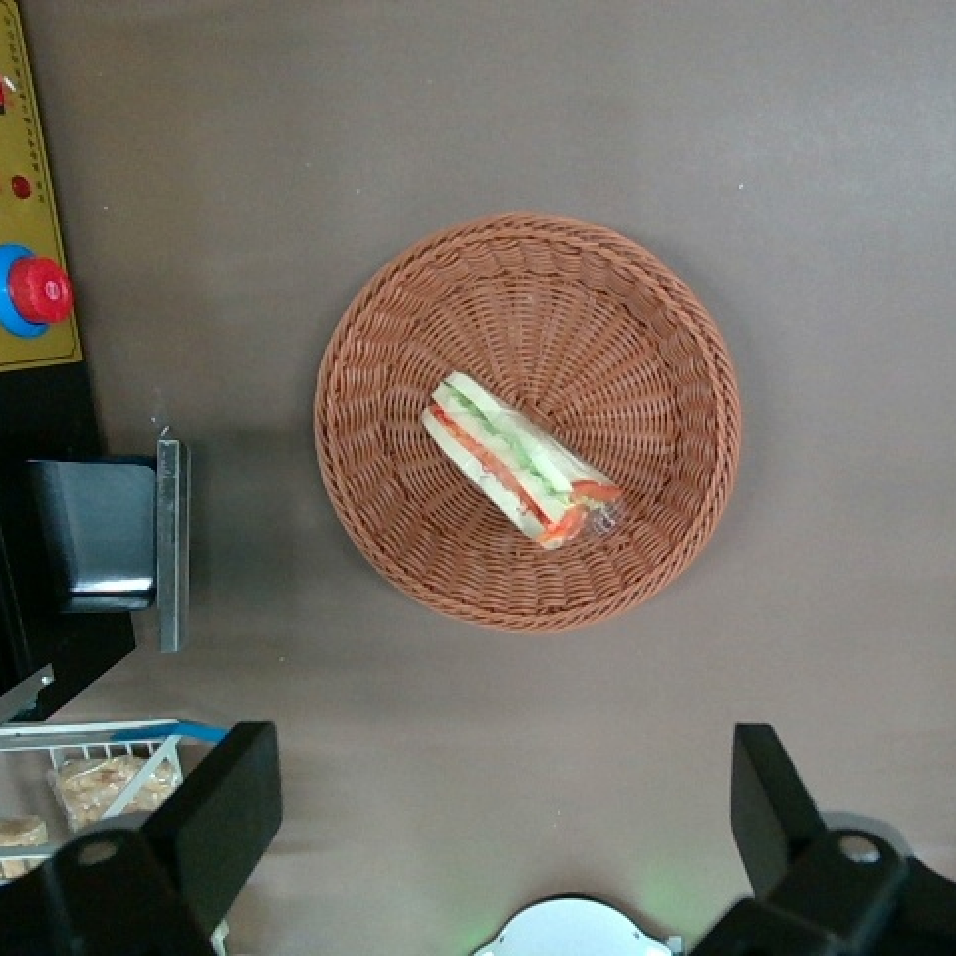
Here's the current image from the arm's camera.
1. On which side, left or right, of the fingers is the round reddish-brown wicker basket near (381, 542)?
left
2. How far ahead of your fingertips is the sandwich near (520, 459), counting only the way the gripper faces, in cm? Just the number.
33.7
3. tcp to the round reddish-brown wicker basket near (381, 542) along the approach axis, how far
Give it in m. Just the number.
0.395
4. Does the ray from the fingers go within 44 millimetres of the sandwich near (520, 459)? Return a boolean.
True
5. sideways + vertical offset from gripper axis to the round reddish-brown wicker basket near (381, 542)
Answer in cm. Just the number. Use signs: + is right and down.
-12.2, 5.3
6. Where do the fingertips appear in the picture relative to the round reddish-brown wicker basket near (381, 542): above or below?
Below
